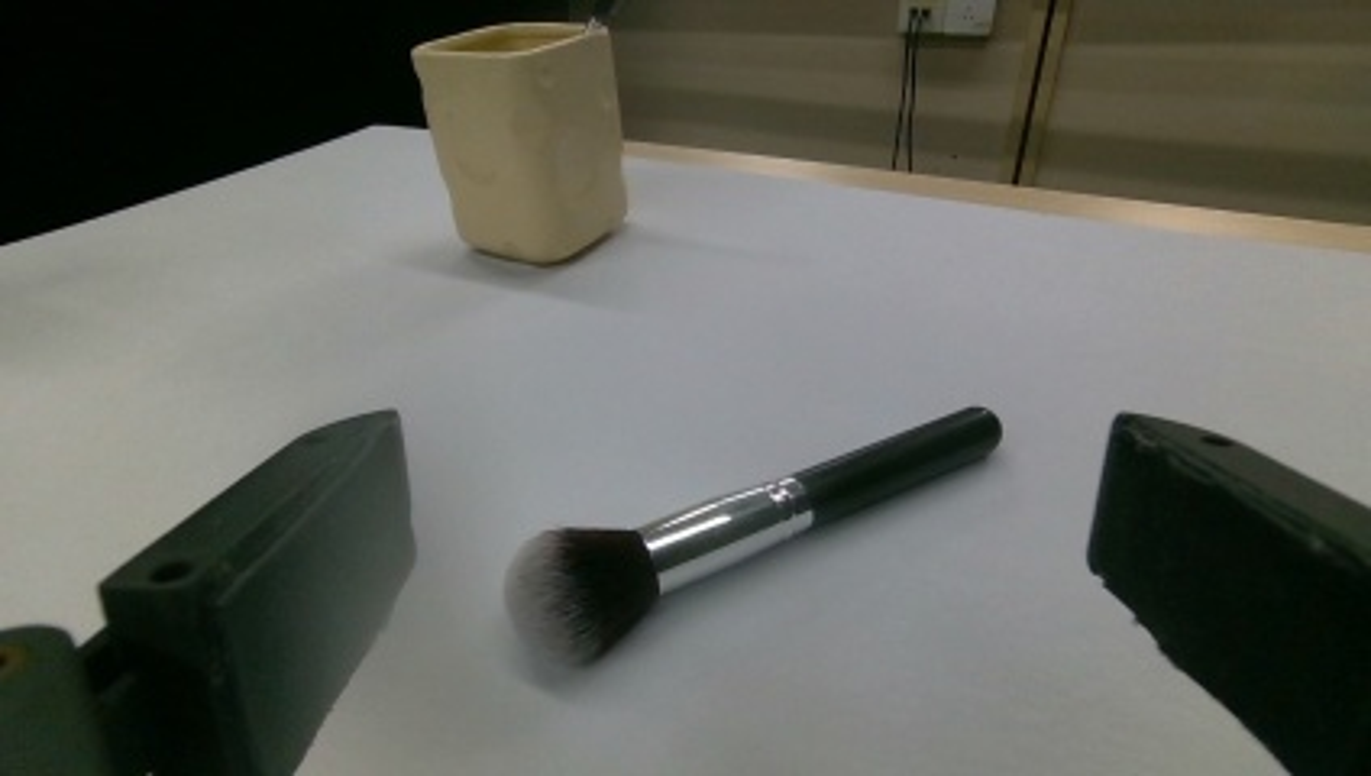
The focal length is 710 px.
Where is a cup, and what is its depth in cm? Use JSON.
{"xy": [515, 79], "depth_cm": 32.0}
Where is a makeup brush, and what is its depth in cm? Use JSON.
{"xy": [593, 573], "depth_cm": 17.9}
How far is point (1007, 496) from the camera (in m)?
0.221
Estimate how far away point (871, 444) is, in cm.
22.4
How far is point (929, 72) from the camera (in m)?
1.371
